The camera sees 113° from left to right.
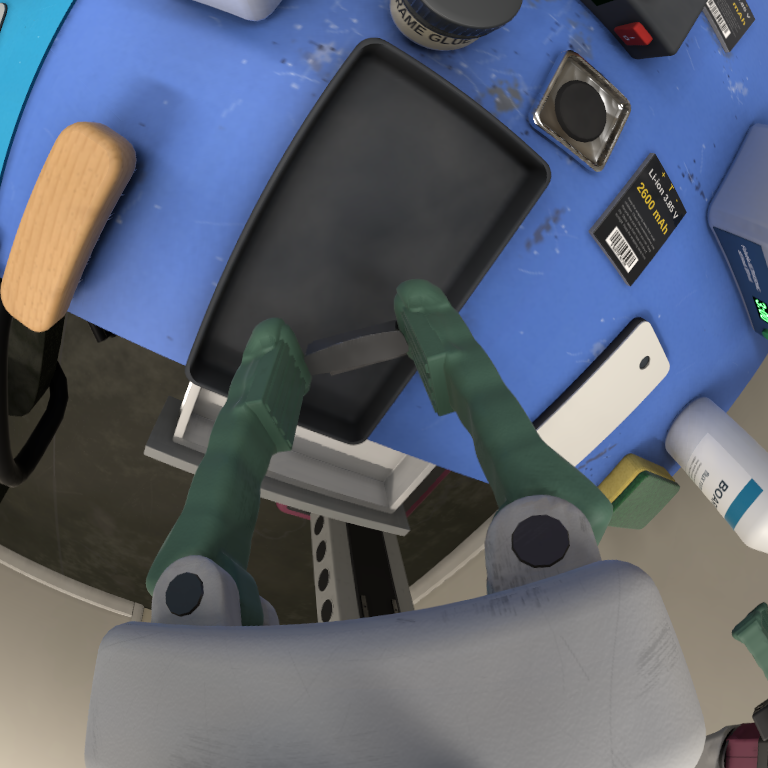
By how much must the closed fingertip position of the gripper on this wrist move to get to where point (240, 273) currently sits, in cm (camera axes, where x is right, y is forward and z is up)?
(-5.3, 3.0, 3.4)

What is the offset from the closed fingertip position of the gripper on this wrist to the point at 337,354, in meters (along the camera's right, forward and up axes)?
(-0.004, -0.002, -0.006)

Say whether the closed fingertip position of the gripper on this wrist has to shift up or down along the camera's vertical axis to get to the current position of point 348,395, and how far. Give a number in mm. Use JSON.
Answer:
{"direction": "down", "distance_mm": 23}

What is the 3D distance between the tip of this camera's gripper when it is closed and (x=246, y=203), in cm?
8.1

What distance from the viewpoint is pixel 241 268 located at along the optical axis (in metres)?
0.163

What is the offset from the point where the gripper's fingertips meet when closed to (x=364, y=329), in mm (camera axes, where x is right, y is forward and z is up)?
(5, -2, 2)

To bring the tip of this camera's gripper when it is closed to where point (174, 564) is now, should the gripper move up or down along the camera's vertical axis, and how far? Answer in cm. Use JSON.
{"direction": "down", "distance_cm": 5.3}

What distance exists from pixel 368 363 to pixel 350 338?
0.011 metres

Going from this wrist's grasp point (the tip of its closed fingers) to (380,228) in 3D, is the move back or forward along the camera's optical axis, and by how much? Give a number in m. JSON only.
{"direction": "forward", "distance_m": 0.031}

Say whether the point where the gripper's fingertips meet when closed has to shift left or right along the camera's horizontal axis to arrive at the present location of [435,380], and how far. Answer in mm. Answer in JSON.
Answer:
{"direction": "right", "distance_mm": 25}

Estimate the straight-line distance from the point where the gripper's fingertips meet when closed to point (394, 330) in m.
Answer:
0.017

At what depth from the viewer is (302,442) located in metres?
0.569

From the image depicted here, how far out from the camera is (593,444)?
0.864 ft

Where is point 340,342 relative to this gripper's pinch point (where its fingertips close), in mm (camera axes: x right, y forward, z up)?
(-3, -5, -3)

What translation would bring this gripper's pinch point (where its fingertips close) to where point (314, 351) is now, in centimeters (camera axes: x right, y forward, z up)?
(-1.2, -0.2, -0.5)

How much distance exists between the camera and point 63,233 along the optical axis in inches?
4.27

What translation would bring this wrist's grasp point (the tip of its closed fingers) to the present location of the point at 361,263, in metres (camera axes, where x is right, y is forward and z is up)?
(0.002, 0.038, 0.039)

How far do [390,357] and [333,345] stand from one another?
20 millimetres

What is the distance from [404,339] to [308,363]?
3.5 cm

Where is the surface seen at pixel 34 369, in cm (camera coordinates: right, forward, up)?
(-55.3, 44.0, 2.3)
